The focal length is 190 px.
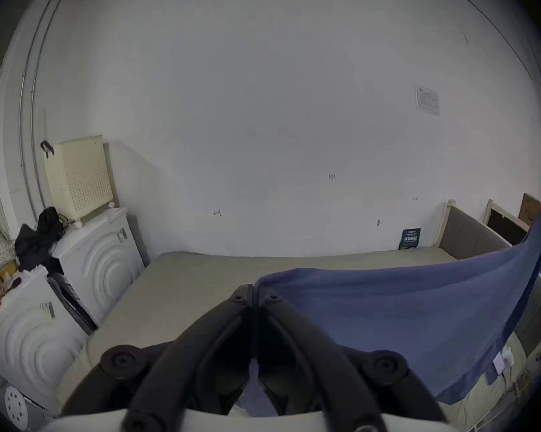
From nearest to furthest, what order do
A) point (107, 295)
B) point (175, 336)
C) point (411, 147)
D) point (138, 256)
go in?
1. point (175, 336)
2. point (107, 295)
3. point (411, 147)
4. point (138, 256)

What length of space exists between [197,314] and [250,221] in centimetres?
56.8

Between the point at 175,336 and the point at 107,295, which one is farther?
the point at 107,295

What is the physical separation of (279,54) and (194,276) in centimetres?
122.8

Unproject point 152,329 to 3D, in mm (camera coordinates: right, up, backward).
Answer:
(-469, -473, -564)

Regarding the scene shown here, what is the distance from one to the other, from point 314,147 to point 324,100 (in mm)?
253

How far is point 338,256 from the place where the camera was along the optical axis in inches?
41.80

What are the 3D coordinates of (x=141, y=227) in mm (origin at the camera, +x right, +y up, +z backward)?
(-899, -91, -1106)

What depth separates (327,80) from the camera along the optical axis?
741 mm

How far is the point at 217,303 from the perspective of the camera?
74.3 centimetres

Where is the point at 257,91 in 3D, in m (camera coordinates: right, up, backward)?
(-0.055, 0.606, -0.778)

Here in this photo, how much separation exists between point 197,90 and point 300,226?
3.043 feet

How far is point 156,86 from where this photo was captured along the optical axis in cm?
74.3

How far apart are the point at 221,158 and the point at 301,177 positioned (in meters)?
0.424

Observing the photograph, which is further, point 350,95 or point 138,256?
point 138,256

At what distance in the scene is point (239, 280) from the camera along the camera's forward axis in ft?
2.931

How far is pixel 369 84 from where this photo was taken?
72.5 cm

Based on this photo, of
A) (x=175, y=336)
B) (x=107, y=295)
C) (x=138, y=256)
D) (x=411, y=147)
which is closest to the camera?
(x=175, y=336)

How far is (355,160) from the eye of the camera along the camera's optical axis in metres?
0.894

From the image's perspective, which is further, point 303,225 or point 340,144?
point 303,225

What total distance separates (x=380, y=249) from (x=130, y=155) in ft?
5.608

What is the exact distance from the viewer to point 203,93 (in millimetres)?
777

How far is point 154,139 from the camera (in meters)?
0.872
